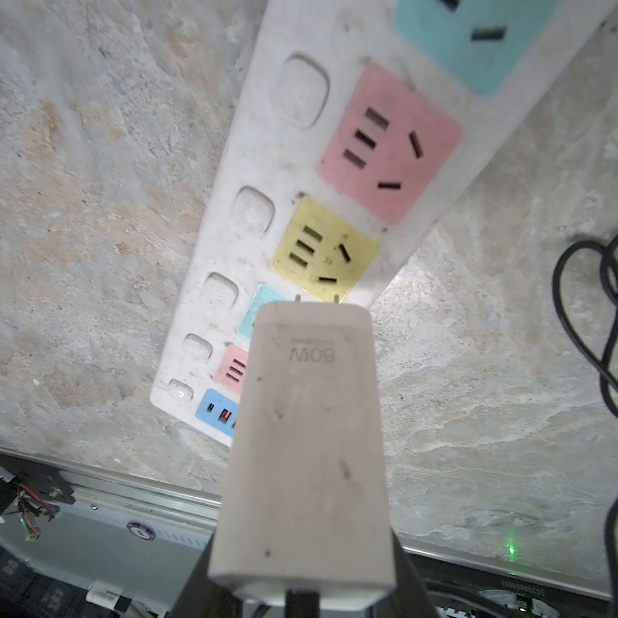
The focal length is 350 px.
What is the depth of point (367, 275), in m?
0.141
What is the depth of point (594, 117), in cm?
12.0
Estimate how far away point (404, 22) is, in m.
0.094
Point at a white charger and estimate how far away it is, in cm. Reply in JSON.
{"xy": [305, 443], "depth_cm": 7.6}
